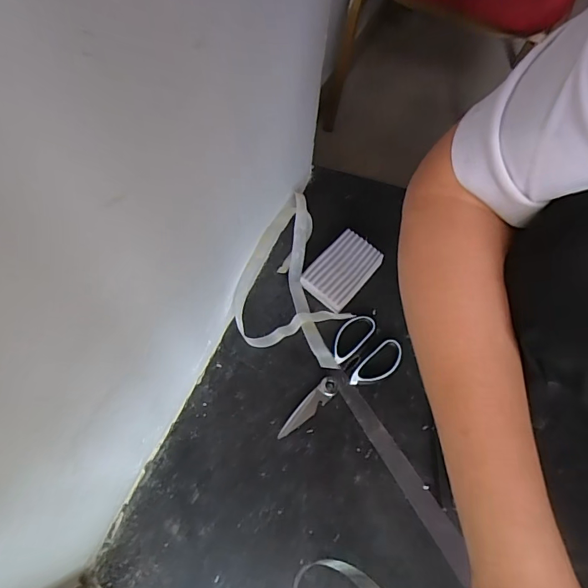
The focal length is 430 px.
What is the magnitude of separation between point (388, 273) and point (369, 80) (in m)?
0.861

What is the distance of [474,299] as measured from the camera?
245mm

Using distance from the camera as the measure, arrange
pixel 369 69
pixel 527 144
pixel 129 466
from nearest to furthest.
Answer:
1. pixel 527 144
2. pixel 129 466
3. pixel 369 69

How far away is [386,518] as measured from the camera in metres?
0.498

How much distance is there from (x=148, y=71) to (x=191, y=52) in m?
0.060

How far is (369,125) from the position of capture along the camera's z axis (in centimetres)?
128.0

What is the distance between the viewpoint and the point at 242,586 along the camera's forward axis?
466 mm

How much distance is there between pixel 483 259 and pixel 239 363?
386mm

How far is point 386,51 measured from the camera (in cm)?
127.3

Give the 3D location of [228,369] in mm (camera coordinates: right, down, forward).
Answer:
(-86, 100, 563)

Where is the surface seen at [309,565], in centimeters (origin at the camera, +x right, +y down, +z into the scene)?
(1.8, 30.2, 47.5)

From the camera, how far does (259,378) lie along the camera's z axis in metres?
0.563

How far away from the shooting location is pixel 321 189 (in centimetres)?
68.2

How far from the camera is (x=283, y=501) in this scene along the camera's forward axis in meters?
0.501

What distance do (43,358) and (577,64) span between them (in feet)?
1.037

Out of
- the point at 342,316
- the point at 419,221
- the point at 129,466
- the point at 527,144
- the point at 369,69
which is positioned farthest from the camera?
the point at 369,69

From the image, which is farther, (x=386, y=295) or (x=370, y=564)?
(x=386, y=295)

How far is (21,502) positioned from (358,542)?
0.361m

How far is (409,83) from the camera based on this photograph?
4.346ft

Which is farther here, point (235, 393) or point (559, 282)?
point (235, 393)

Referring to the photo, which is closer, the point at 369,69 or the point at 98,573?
the point at 98,573

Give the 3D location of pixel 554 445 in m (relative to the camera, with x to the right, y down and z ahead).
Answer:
(0.320, 0.187, 0.525)

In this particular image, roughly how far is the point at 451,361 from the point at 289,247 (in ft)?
1.329
